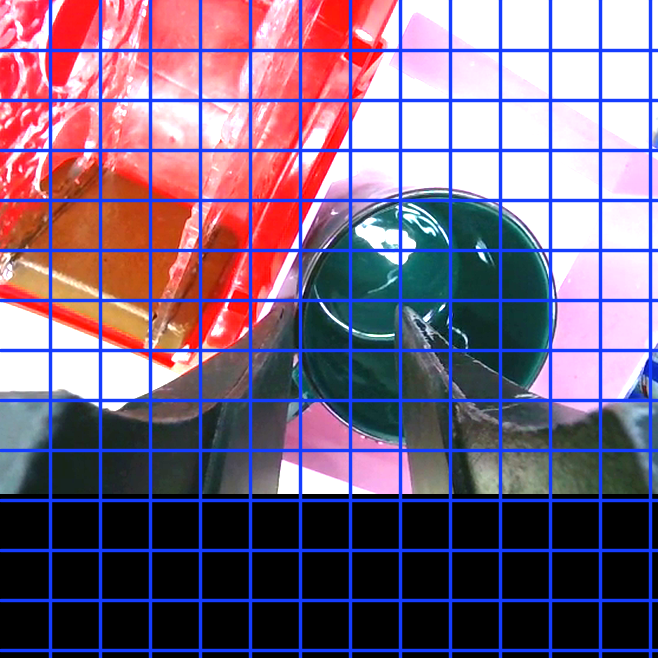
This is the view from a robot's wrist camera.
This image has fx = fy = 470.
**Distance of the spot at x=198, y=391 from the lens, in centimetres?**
7.9

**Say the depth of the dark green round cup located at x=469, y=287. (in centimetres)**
19.8

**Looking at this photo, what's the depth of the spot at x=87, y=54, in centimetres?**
20.4

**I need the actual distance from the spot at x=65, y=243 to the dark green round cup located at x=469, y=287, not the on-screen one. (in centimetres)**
16.0

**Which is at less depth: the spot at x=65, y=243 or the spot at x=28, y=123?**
spot at x=28, y=123

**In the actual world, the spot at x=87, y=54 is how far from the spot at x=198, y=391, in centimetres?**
18.3

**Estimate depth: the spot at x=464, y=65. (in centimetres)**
17.6

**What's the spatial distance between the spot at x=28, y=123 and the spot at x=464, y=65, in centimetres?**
14.5

